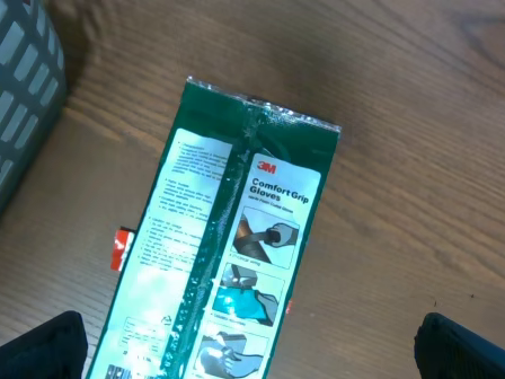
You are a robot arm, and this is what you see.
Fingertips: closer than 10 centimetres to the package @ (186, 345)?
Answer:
No
